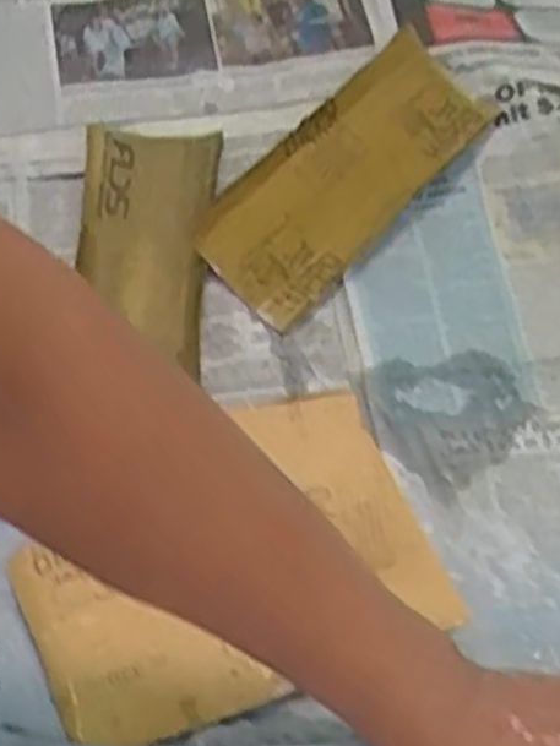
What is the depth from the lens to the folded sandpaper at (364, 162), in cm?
63.1
